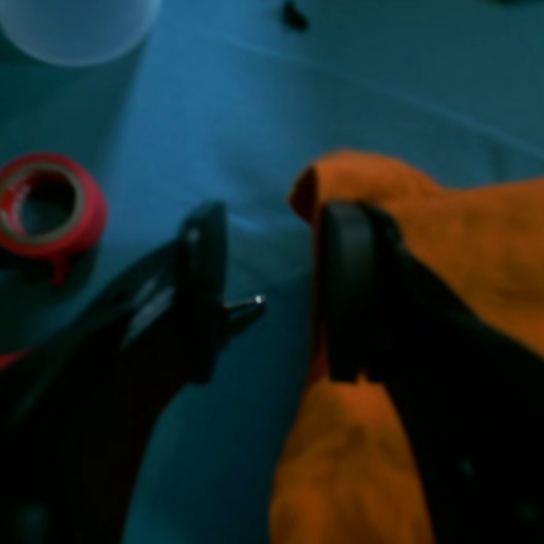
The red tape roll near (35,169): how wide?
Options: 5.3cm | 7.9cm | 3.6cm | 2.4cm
5.3cm
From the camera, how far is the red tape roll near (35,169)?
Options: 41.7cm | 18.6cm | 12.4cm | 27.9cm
18.6cm
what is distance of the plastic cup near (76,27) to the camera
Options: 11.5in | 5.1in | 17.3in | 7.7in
7.7in
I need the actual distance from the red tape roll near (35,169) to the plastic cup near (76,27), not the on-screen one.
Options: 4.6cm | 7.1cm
7.1cm
